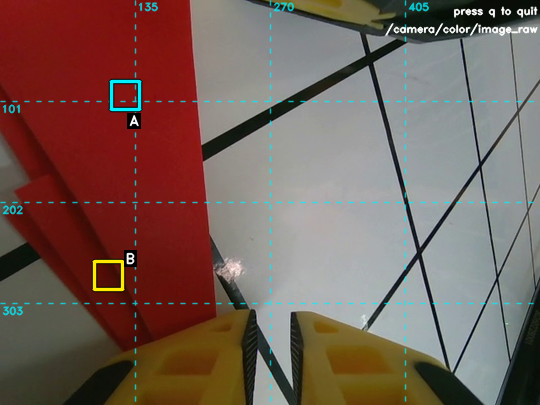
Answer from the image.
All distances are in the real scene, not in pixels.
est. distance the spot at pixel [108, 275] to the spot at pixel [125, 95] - 4.1 cm
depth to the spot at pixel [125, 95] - 7.5 cm
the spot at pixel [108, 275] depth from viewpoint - 7.5 cm
